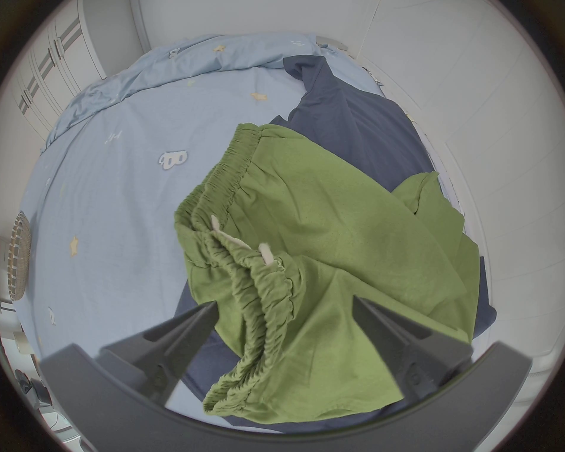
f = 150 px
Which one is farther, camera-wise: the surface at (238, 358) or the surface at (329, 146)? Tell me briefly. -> The surface at (329, 146) is deeper.
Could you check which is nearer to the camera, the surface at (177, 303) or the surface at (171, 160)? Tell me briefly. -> Pretty sure it's the surface at (177, 303).
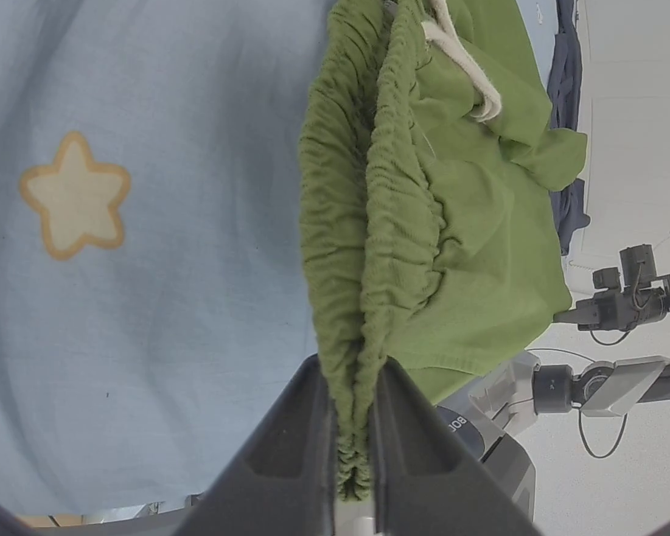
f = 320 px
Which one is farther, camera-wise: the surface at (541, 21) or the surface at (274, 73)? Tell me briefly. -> The surface at (541, 21) is deeper.
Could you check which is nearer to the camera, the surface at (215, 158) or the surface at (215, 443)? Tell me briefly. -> Pretty sure it's the surface at (215, 158).
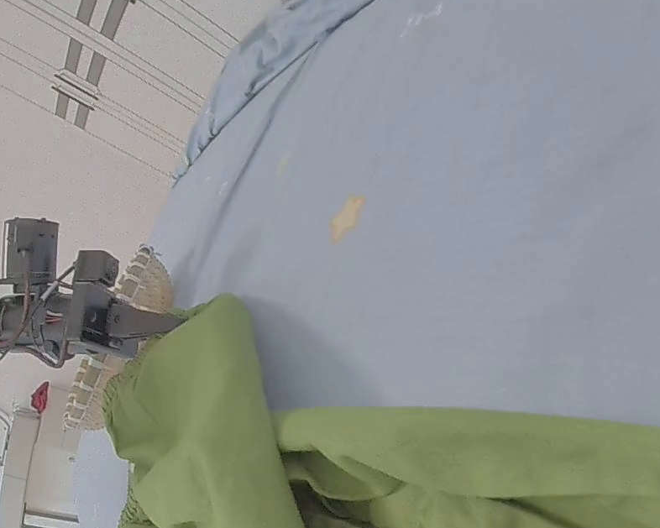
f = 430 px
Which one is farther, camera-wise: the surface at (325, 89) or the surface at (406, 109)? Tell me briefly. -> The surface at (325, 89) is deeper.
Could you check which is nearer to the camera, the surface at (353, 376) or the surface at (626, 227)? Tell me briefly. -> Pretty sure it's the surface at (626, 227).
